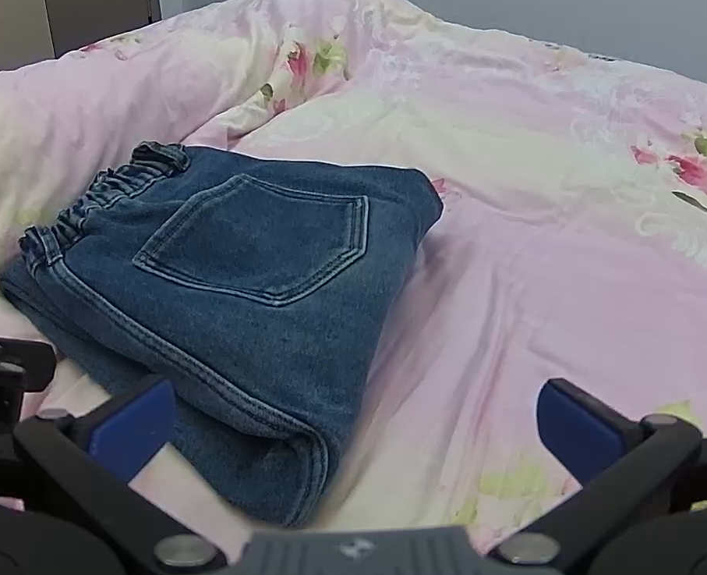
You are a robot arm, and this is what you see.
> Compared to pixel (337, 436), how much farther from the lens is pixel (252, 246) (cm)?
around 9.3 cm
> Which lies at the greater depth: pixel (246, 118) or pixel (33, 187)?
pixel (246, 118)
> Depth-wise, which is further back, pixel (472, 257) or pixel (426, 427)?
pixel (472, 257)
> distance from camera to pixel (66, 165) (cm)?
around 49.0 cm
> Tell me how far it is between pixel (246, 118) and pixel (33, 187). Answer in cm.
around 28.9 cm
